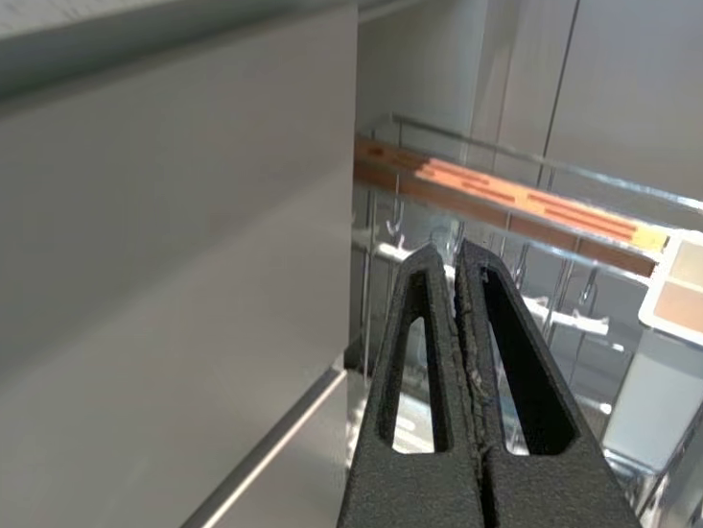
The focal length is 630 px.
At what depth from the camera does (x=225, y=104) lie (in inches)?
14.80

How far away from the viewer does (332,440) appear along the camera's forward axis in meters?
0.68

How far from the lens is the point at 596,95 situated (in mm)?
729

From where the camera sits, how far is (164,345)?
0.40 m

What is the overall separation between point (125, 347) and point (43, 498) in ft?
0.30

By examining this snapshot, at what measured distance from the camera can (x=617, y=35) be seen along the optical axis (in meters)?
0.68

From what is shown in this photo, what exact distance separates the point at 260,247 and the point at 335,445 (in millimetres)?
331

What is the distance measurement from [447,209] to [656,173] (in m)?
0.28

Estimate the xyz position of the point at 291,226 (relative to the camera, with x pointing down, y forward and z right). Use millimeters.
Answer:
(-28, 474, -45)

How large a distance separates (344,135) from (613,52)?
38.5 centimetres

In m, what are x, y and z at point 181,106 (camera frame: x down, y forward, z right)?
(-0.085, 0.348, -0.091)

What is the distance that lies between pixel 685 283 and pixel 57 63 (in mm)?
483

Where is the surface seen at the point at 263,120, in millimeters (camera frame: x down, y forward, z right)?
(-92, 409, -56)

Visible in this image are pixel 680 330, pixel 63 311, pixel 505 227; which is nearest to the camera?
pixel 63 311

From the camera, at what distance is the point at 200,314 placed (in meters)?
0.42

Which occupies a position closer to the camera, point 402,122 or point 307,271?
point 307,271

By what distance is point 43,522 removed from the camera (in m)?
0.35

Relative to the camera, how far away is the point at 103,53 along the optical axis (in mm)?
310

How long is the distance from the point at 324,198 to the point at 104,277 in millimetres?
206

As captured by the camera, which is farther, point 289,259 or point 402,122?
point 402,122

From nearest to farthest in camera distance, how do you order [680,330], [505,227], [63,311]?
[63,311] → [680,330] → [505,227]

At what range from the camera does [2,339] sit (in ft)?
0.98

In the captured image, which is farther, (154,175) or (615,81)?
(615,81)
